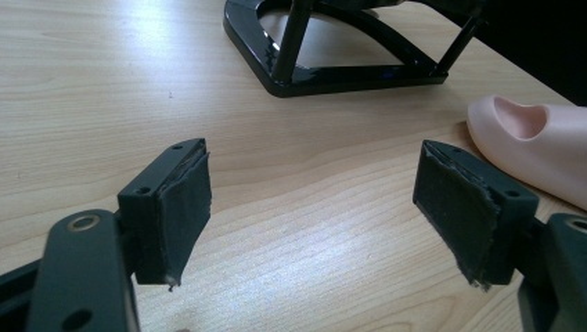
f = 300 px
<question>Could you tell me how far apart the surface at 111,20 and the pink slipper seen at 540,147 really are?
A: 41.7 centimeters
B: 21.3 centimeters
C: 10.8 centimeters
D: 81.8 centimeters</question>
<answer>A</answer>
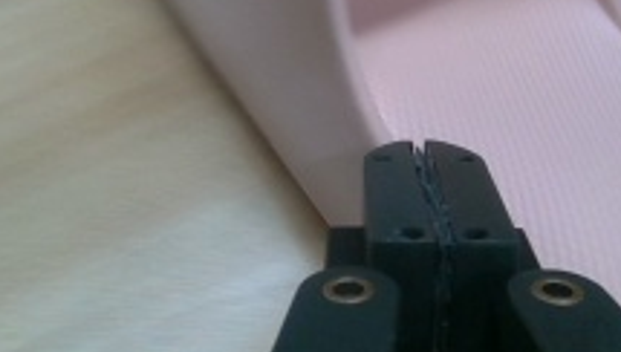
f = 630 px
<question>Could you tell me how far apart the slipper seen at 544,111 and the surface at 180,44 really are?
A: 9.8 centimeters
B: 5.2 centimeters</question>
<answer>A</answer>
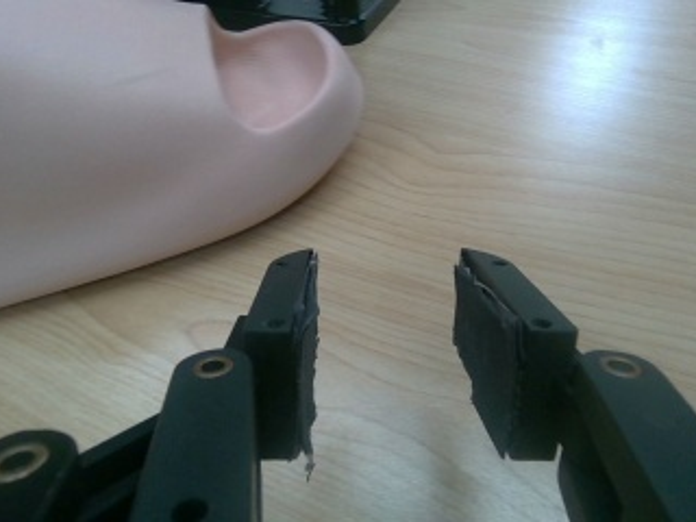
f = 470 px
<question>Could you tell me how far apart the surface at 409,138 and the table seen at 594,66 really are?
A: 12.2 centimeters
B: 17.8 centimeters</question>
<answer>A</answer>
